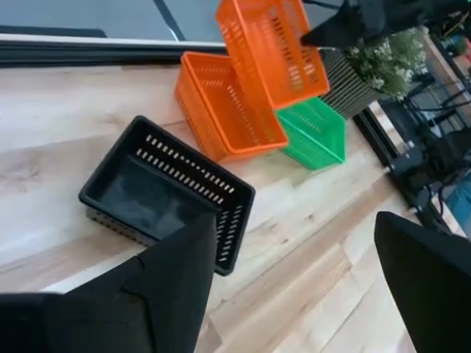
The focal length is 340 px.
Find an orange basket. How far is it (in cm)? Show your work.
Location: (260, 15)
Endpoints: (229, 53), (307, 26)
Apparent span = sqrt((307 - 229)**2 + (53 - 26)**2) = 83 px
Physical span ~ 10.8 cm
Depth = focal length * physical span / apparent span = 340 * 10.8 / 83 = 44.2 cm
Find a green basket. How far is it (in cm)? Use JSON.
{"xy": [314, 124], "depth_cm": 63.9}
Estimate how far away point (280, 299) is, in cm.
42.4
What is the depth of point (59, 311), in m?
0.037
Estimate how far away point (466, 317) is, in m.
0.066
